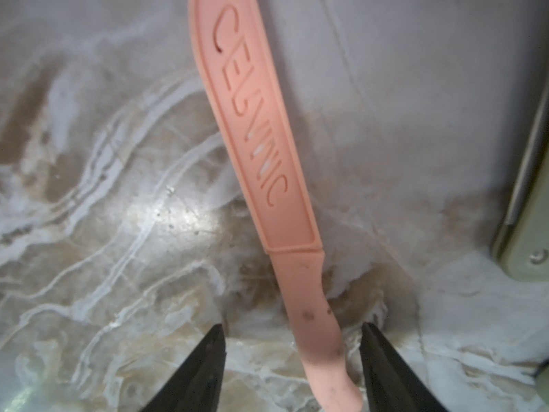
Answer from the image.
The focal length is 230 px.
**Is the gripper pointing at the pink fruit knife near (x=229, y=39) tightly enough, meaning within 41 millimeters? True or false?**
false

**How far in front of the tool tip does the pink fruit knife near (x=229, y=39) sit along the gripper's pointing direction, ignoring sideways offset?**
8 millimeters

